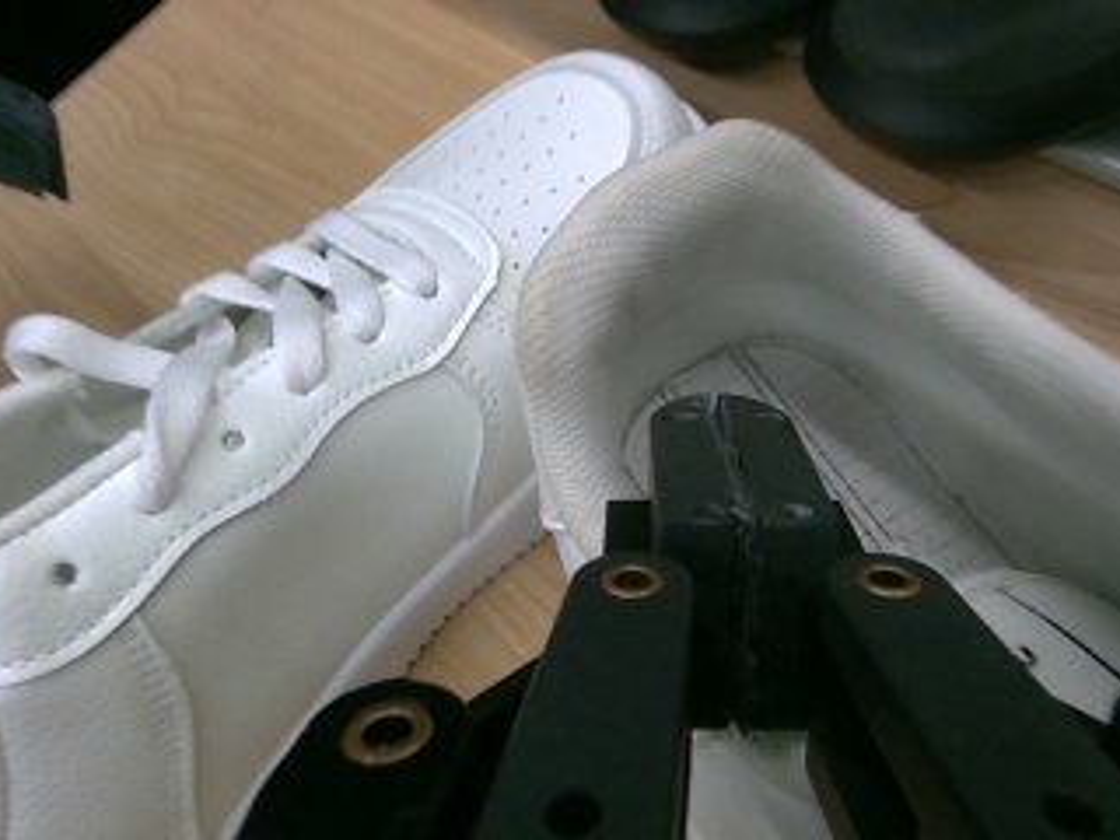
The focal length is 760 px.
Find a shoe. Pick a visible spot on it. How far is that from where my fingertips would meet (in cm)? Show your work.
Where the fingertips would meet: at (712, 463), depth ≈ 11.2 cm
Shoe: at (225, 505), depth ≈ 13.0 cm
Ahead = object depth - fingertip depth = 13.0 - 11.2 = 1.8 cm
Right of the fingertips ≈ -8.2 cm
Down from the fingertips ≈ 0.8 cm
Total distance = √(ahead² + right² + down²) = √(1.8² + (-8.2)² + 0.8²) = 8.4 cm
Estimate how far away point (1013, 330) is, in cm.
9.9
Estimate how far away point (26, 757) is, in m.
0.119
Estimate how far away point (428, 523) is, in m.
0.164
